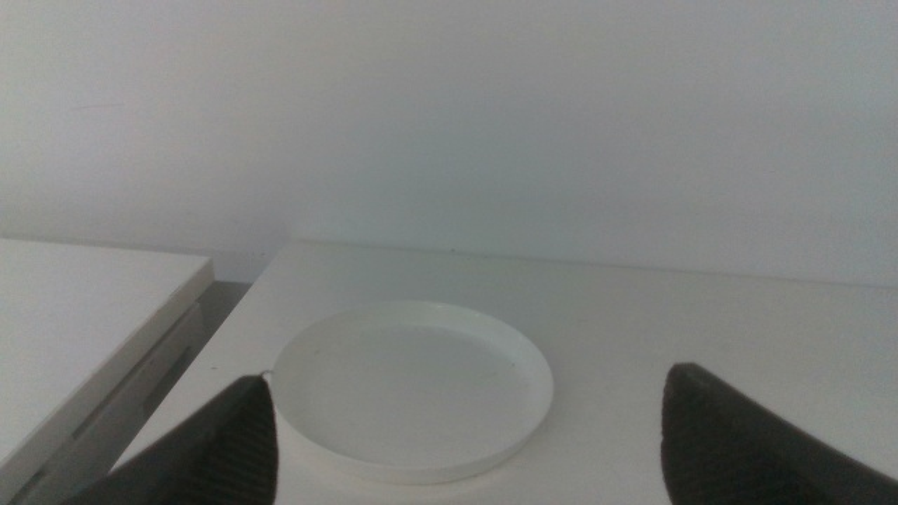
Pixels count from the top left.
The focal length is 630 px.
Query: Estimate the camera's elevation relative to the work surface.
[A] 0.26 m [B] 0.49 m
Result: A
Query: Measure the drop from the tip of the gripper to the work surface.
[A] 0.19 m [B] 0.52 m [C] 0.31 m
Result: A
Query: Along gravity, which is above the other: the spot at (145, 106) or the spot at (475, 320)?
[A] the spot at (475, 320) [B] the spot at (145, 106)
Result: B
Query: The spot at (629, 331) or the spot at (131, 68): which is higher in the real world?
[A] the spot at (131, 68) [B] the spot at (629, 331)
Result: A
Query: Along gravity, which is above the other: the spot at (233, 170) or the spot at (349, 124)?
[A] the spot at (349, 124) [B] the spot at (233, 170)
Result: A
